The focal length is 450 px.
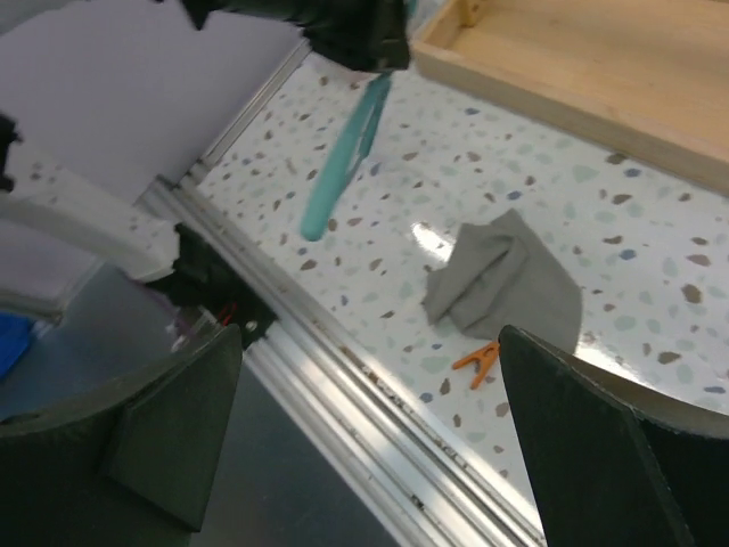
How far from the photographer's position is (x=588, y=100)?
499 mm

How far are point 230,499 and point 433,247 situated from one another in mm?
409

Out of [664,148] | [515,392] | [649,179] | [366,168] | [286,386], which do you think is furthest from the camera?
[366,168]

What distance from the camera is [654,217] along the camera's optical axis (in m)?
0.486

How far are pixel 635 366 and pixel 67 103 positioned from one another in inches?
31.85

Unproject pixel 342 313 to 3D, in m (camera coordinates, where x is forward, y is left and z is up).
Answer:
(0.590, 0.041, -0.044)

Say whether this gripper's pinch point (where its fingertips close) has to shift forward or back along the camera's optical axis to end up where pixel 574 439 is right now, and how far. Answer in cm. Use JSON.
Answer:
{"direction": "back", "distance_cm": 5.6}

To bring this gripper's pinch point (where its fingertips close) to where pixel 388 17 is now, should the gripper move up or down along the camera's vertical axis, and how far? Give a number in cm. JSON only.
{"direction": "up", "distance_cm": 19.9}

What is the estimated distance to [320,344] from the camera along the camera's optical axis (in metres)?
0.587

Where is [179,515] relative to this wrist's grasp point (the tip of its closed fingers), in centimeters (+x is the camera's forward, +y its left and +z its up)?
(-4.8, 4.3, -3.6)

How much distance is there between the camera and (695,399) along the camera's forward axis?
42.4cm

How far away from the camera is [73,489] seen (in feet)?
0.216

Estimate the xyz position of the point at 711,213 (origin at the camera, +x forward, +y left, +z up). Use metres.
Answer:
(0.467, -0.356, 0.071)

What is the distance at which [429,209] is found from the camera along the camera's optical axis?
589mm

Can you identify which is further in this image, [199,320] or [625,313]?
[199,320]

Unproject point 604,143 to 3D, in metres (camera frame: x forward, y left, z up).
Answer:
(0.523, -0.271, 0.162)

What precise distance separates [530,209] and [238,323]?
0.416 meters

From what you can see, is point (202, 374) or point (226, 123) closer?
point (202, 374)

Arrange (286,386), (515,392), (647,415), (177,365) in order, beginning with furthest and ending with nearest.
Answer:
1. (286,386)
2. (515,392)
3. (177,365)
4. (647,415)

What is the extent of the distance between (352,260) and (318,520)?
1.052 feet

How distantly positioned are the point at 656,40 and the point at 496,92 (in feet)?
0.645

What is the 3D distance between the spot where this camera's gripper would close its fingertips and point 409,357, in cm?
40.0

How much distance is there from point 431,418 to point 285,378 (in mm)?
200

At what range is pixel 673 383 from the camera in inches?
17.10

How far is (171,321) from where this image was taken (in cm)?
68.6

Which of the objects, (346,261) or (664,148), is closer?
(664,148)

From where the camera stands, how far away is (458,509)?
0.469 meters
